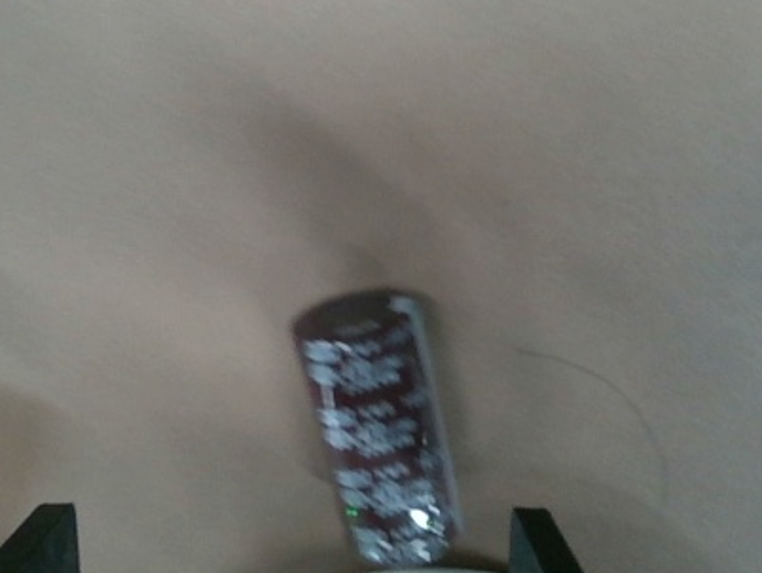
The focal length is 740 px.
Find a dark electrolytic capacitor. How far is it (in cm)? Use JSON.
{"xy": [378, 427], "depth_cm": 16.7}
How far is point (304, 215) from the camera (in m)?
0.179
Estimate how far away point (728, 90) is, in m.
0.157
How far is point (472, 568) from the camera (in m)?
0.209
